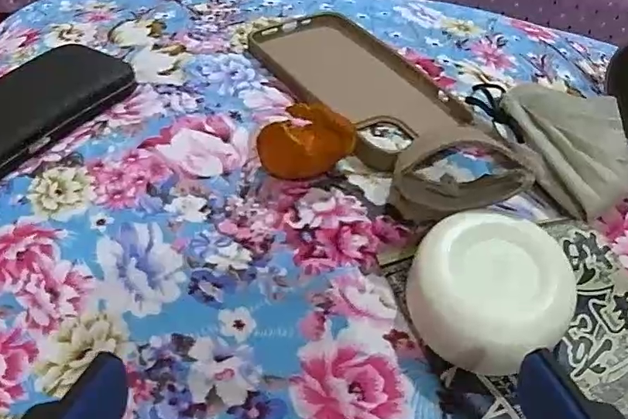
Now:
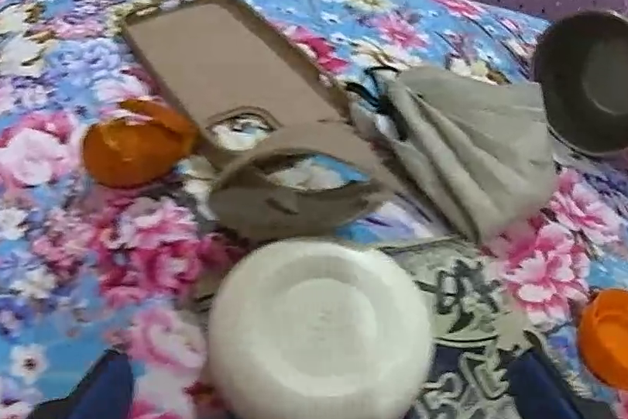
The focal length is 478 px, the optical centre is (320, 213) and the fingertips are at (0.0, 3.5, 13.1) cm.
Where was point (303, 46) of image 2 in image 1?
[418, 66]
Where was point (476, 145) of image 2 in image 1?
[575, 147]
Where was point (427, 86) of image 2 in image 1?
[530, 99]
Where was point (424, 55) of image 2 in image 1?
[515, 74]
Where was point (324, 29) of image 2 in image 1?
[430, 52]
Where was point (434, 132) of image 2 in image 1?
[544, 137]
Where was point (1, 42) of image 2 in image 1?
[128, 53]
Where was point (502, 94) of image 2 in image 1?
[587, 107]
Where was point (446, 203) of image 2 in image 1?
[558, 192]
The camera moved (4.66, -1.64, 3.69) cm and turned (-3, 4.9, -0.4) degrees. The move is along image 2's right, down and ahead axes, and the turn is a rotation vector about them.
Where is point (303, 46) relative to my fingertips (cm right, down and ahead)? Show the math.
Same point in image 1: (418, 66)
Lens distortion: too large to triangulate
Depth by eye ≈ 25.6 cm
Right of the camera ≈ -0.9 cm
Down from the camera ≈ -9.3 cm
Offset = (right, down, depth) − fingertips = (-0.9, -9.3, 25.6) − (0.0, 3.5, 13.1) = (-0.9, -12.8, 12.5) cm
Would the fingertips close on that exact spot? no
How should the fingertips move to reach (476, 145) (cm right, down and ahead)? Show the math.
Same point in image 1: (575, 147)
Lens distortion: too large to triangulate
Depth by eye ≈ 18.9 cm
Right of the camera ≈ 6.5 cm
Down from the camera ≈ -2.8 cm
Offset = (right, down, depth) − fingertips = (6.5, -2.8, 18.9) − (0.0, 3.5, 13.1) = (6.5, -6.3, 5.8) cm
Would the fingertips close on that exact spot? no
